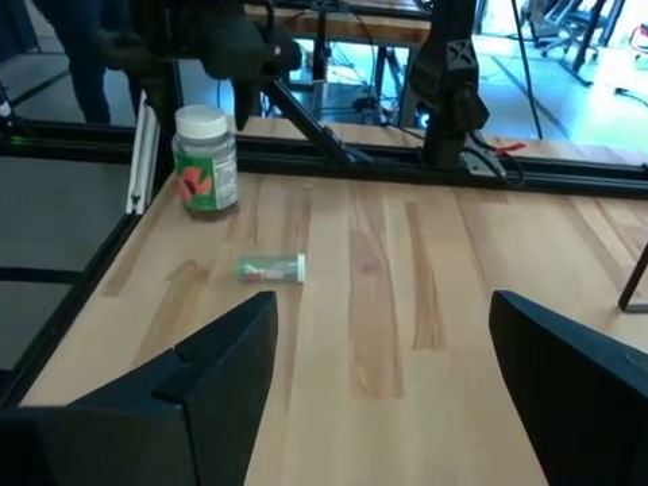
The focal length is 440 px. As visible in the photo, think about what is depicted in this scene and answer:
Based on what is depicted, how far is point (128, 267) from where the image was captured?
0.432m

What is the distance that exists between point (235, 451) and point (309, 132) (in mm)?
506

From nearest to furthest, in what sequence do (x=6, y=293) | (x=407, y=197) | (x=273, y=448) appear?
(x=273, y=448) < (x=407, y=197) < (x=6, y=293)

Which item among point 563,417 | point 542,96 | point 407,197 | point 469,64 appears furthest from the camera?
point 542,96

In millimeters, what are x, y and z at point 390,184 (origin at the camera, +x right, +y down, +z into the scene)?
(91, -79, 585)

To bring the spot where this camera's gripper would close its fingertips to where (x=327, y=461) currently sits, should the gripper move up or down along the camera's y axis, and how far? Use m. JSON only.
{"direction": "down", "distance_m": 0.128}

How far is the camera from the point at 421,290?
16.74 inches

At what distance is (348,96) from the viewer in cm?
281.9

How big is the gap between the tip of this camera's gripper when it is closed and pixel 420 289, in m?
0.329

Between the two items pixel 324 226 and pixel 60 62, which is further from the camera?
pixel 60 62

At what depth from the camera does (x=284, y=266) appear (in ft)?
1.379

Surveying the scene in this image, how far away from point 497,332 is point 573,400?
0.030 m

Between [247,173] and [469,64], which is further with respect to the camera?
[247,173]

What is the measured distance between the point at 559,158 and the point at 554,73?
12.919ft

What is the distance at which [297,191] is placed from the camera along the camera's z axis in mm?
561

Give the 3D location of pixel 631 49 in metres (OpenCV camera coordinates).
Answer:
(3.019, -1.904, 4.035)

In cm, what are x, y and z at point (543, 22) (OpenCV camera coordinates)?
(218.5, -219.8, 415.5)

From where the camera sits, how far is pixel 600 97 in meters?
3.428

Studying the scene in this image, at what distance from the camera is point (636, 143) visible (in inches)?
107.31

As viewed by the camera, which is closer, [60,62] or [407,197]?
[407,197]

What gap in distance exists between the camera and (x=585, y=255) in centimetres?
47.9

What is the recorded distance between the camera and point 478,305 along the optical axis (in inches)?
16.18

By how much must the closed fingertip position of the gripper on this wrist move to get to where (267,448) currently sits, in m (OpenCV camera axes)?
(-0.055, 0.121, 0.189)

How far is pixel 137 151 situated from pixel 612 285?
0.543m

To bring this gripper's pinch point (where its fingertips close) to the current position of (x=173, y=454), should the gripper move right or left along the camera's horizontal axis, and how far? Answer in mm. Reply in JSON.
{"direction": "left", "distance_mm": 37}

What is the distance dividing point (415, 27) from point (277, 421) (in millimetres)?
1424

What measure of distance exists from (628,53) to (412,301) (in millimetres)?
5087
